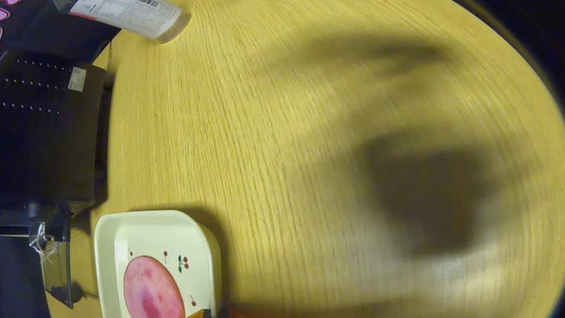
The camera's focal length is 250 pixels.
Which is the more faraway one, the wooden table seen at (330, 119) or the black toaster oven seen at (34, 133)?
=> The black toaster oven
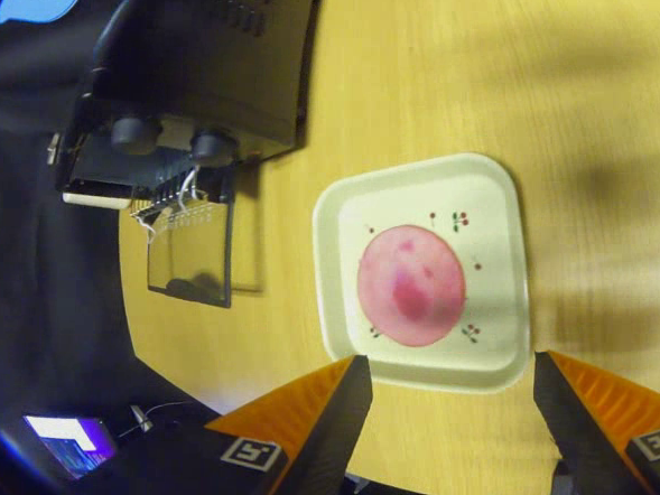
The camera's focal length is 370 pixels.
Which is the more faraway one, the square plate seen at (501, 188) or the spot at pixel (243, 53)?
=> The spot at pixel (243, 53)
